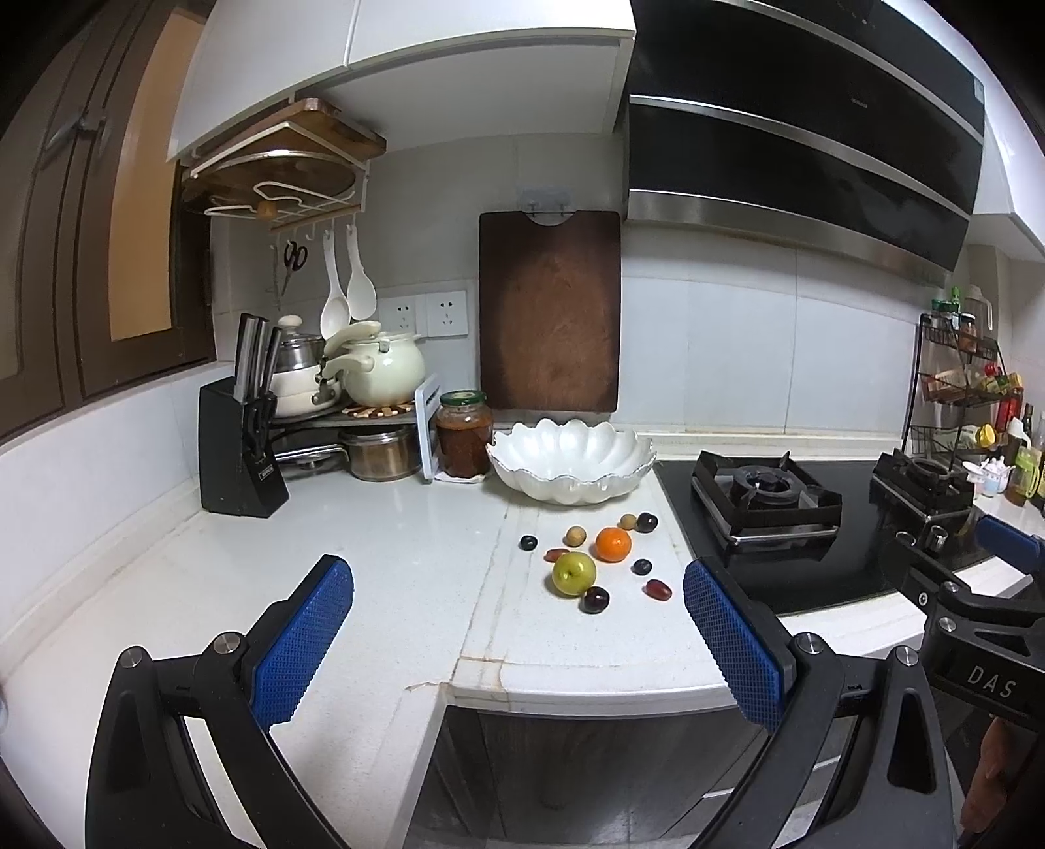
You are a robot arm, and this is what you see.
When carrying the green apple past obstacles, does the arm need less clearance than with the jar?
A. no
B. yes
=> B. yes
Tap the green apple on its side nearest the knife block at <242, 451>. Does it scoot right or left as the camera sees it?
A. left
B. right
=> B. right
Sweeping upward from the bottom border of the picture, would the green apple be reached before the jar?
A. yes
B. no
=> A. yes
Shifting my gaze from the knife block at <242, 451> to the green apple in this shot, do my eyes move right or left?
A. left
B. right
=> B. right
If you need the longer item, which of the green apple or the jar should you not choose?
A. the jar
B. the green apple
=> B. the green apple
